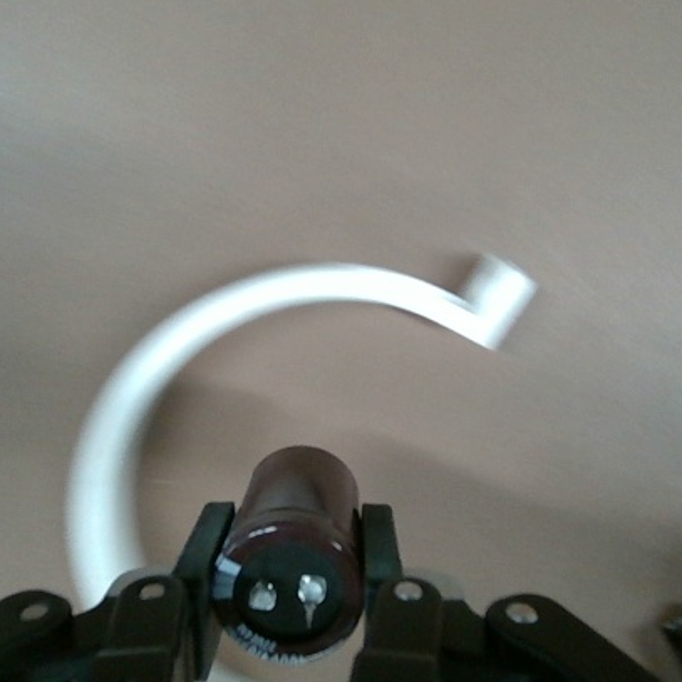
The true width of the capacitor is 2.7 centimetres.
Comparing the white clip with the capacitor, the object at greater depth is the white clip.
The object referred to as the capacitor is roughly 5.0 centimetres long.
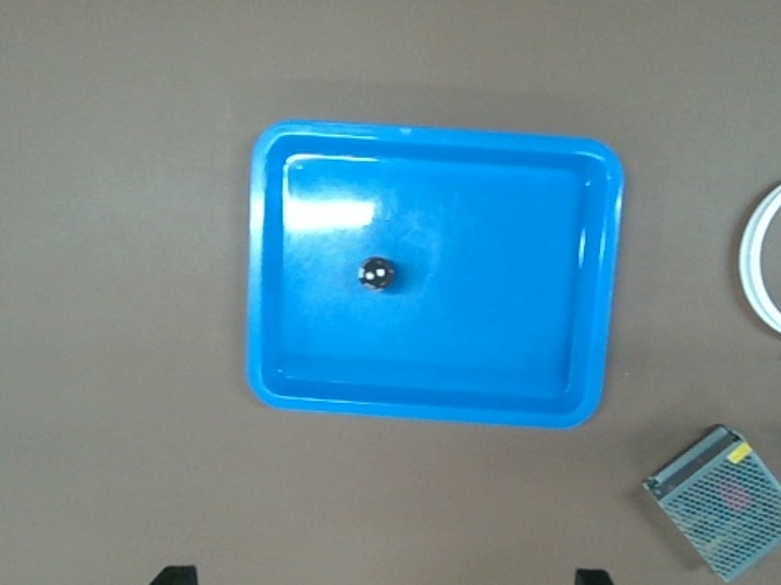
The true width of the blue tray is 33.5 centimetres.
